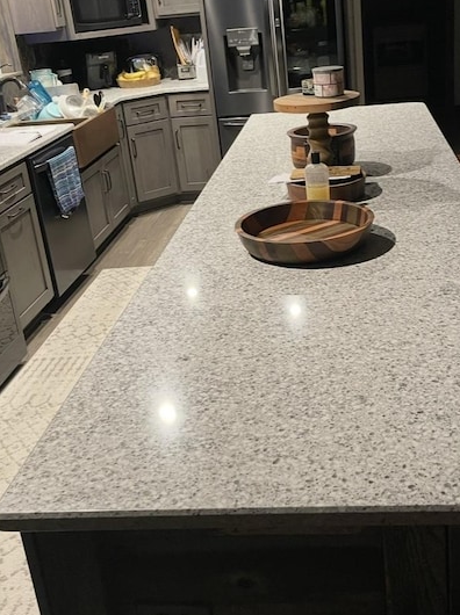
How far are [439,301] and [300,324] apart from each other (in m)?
0.31

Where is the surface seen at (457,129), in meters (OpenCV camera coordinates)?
(2.24, -1.76, 7.16)

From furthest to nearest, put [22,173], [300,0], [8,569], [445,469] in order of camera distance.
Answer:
[300,0], [22,173], [8,569], [445,469]

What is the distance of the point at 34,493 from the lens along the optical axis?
1.19 m

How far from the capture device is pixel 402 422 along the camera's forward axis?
4.00 feet

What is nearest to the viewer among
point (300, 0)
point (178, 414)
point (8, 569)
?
point (178, 414)

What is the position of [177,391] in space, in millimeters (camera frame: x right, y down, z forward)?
(-96, 153, 1401)

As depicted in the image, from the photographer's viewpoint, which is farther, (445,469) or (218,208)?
(218,208)

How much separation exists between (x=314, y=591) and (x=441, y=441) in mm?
330

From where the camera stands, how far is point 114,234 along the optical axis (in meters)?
5.24

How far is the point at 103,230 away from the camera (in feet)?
16.0

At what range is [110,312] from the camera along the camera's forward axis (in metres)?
4.04

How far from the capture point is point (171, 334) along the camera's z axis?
5.33ft

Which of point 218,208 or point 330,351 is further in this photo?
point 218,208

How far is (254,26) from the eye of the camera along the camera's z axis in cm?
491

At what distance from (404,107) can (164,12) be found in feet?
8.39

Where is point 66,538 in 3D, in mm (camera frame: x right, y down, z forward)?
(-254, 361, 1228)

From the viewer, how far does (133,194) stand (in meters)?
5.44

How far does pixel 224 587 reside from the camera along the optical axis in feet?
4.21

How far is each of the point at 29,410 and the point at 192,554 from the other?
2080mm

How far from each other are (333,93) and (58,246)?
2155mm

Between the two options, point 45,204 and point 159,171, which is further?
point 159,171

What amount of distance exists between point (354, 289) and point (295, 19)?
143 inches
